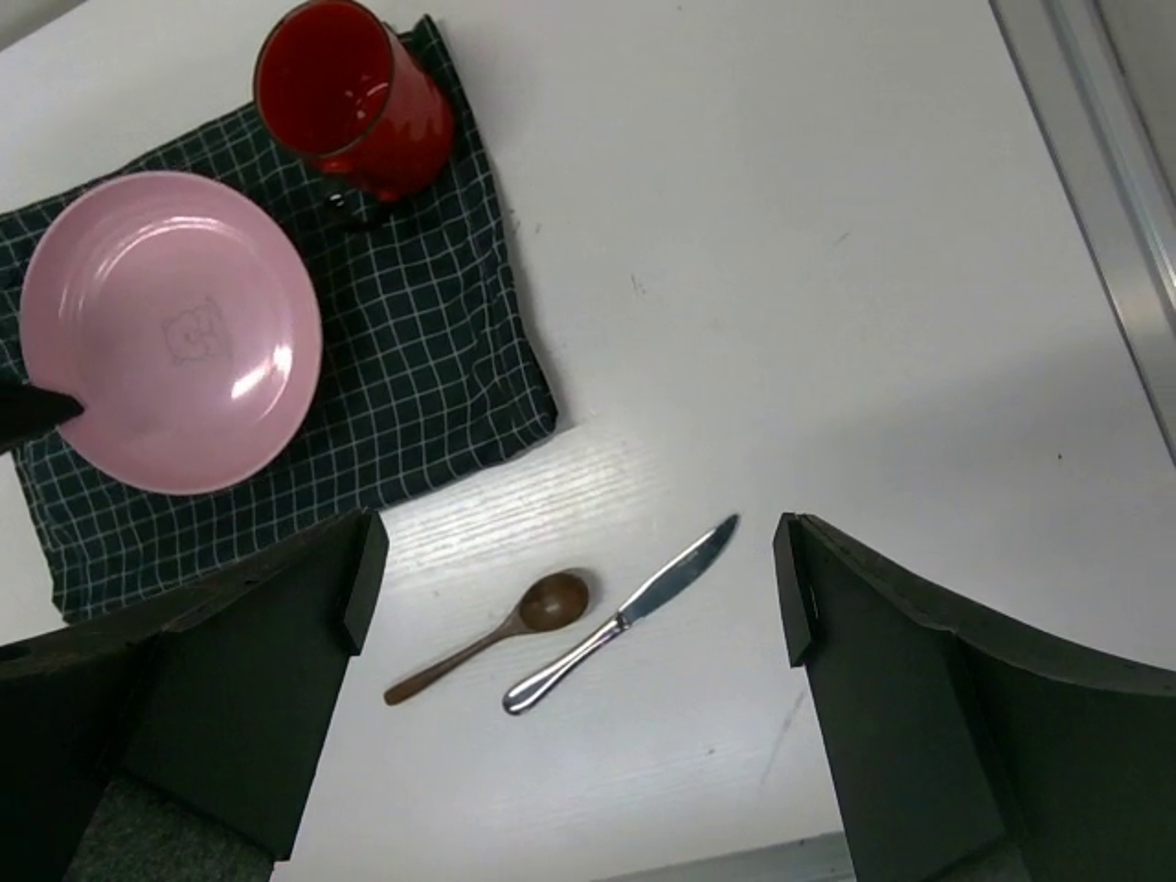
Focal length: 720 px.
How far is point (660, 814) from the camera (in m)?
0.430
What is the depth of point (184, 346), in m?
0.470
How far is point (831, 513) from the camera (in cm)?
40.7
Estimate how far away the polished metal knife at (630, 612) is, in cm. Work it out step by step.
Real size ≈ 18.0 cm
Opposite edges: (508, 710), (733, 530)
Size in the image = √((733 − 508)² + (710 − 530)²) = 288 px
Distance from the camera = focal length × real size ÷ size in the image = 720 × 18.0 ÷ 288 = 45.0 cm
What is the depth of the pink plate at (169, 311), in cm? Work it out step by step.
Real size ≈ 19.8 cm
Opposite edges: (93, 189), (252, 473)
Size in the image = √((252 − 93)² + (473 − 189)²) = 325 px
Distance from the camera = focal length × real size ÷ size in the image = 720 × 19.8 ÷ 325 = 43.9 cm
